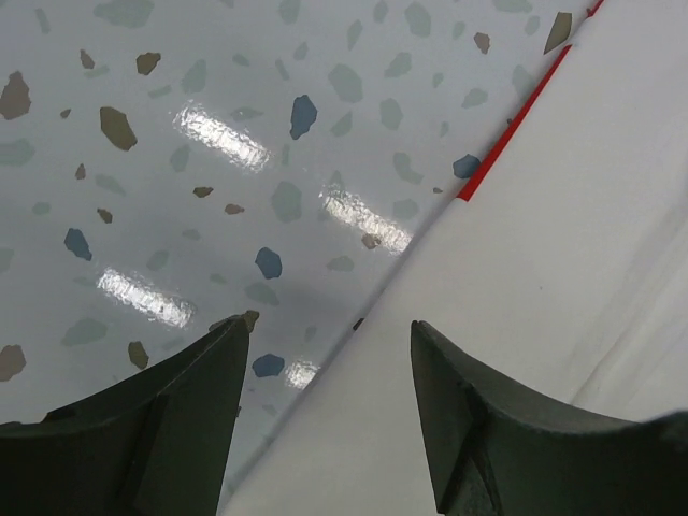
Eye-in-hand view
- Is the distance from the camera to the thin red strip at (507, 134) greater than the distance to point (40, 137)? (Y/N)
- Y
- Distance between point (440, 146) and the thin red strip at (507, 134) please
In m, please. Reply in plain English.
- Going straight from point (440, 146) to the thin red strip at (507, 134) covers 0.039 metres.
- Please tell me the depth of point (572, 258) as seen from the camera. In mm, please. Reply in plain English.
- From the viewpoint of this photo, point (572, 258) is 236 millimetres away.
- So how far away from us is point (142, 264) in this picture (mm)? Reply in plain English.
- Point (142, 264) lies at roughly 195 millimetres from the camera.
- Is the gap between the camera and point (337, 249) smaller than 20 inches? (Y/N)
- Y
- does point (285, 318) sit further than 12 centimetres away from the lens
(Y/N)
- Y
